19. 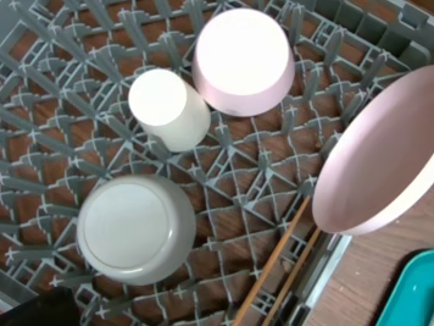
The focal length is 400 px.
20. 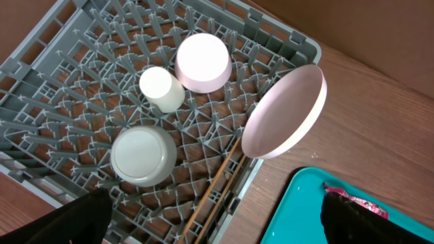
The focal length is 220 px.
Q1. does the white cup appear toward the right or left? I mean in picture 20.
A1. left

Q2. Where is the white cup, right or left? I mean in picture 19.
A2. left

